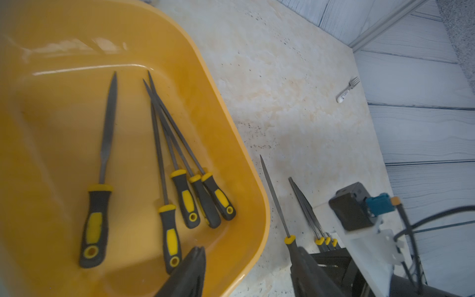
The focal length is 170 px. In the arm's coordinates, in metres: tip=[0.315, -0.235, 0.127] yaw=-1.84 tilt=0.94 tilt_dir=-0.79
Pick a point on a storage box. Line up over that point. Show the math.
Storage box: at (64, 128)
Spot straight below the gripper: (185, 230)
Gap right in the picture ≈ -0.115 m
Gap up in the picture ≈ 0.085 m
Picture right, in the arm's axes = (cos(yaw), sin(yaw)) = (cos(-1.84), sin(-1.84)) = (-0.266, -0.964)
Picture up, in the arm's axes = (-sin(yaw), cos(yaw)) = (0.964, -0.266)
Move = gap right × picture right + gap up × picture up = -0.115 × (-0.266, -0.964) + 0.085 × (0.964, -0.266) = (0.113, 0.088) m
New position = tip + move = (0.315, -0.235) + (0.113, 0.088) = (0.428, -0.147) m
Distance to move = √(0.113² + 0.088²) = 0.143 m
Lined up before the move (within 0.02 m)? 0.143 ≥ 0.02, so no
